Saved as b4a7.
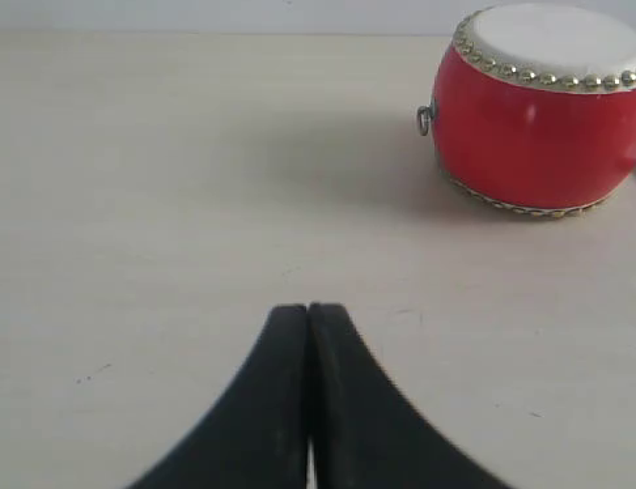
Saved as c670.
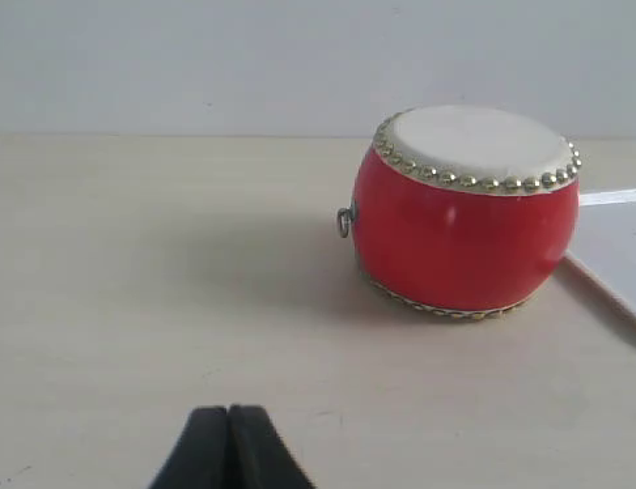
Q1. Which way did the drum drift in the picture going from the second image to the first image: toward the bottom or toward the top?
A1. toward the top

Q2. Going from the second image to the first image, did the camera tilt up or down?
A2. down

